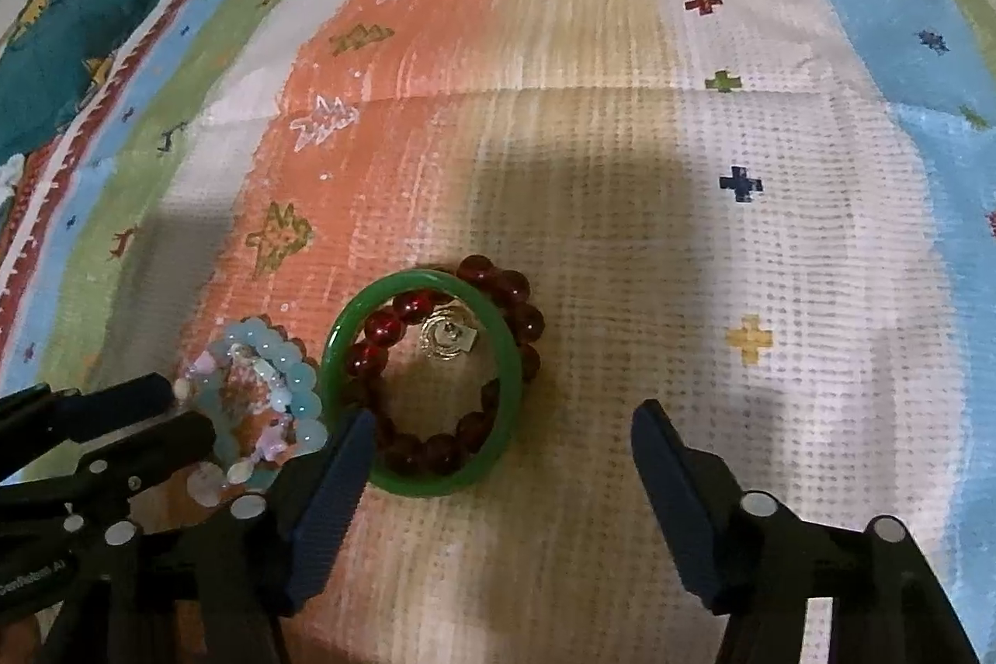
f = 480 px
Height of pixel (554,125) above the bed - 0.000 meters
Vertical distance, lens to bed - 0.144 meters
